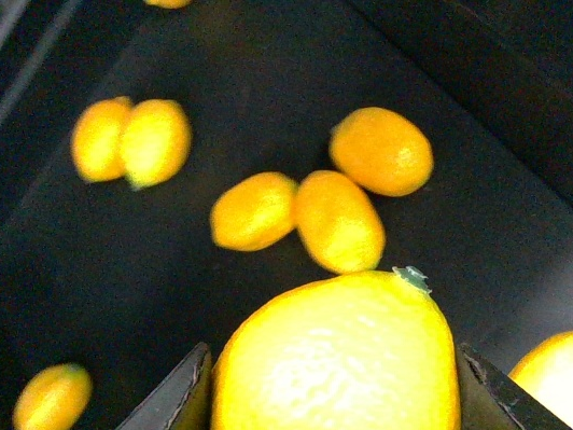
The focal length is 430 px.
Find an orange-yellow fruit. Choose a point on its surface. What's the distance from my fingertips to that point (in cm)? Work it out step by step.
Where the fingertips would meet: pixel (331, 360), depth ≈ 10.0 cm
Orange-yellow fruit: pixel (377, 146), depth ≈ 31.8 cm
Ahead = object depth - fingertip depth = 31.8 - 10.0 = 21.8 cm
Right of the fingertips ≈ 5.1 cm
Down from the fingertips ≈ -11.0 cm
Total distance = √(ahead² + right² + down²) = √(21.8² + 5.1² + (-11.0)²) = 24.9 cm
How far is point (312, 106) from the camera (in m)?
0.412
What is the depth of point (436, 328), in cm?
9.0
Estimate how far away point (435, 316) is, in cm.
9.2
